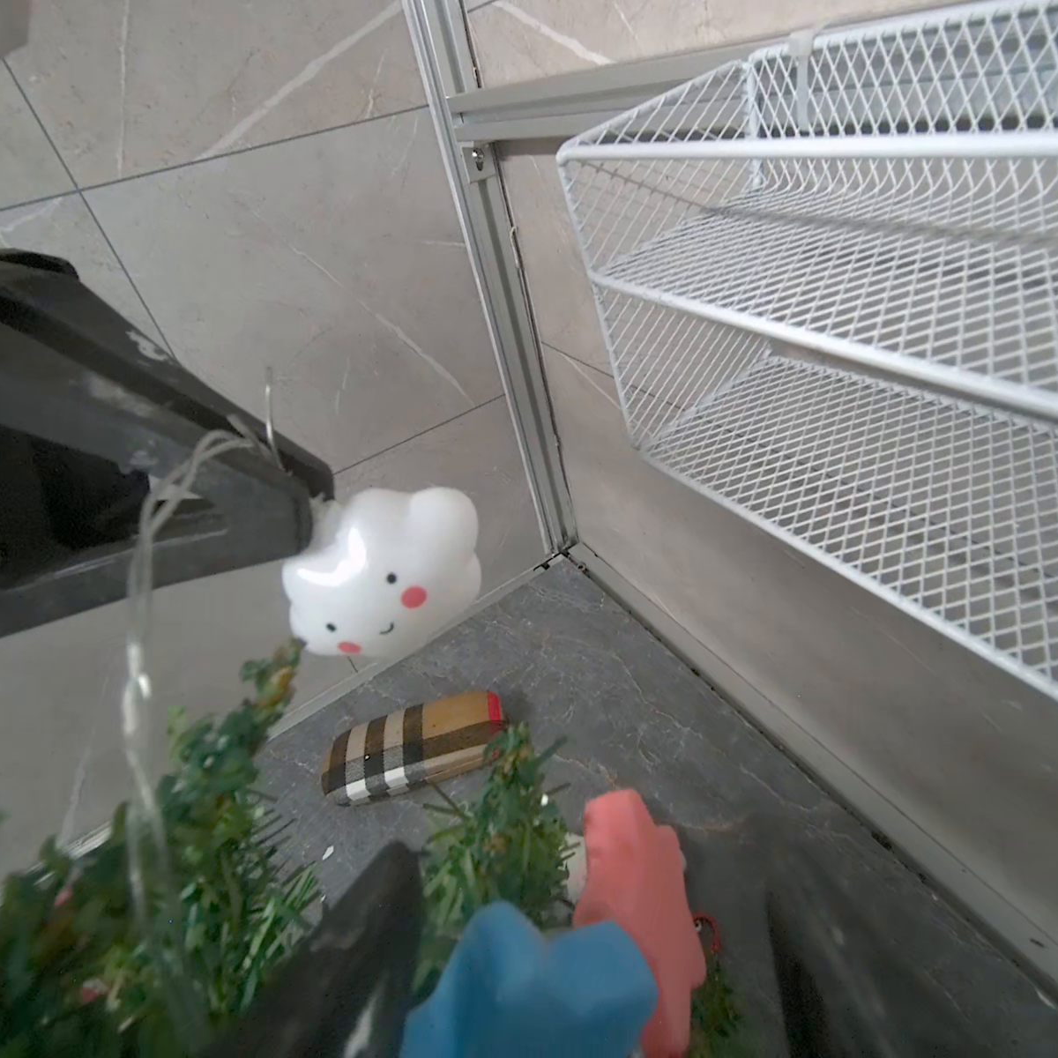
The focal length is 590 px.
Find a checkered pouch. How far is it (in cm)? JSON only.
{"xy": [424, 743], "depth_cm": 48.7}
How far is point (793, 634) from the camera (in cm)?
45.0
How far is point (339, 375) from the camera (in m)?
0.546
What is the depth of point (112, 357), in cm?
13.0
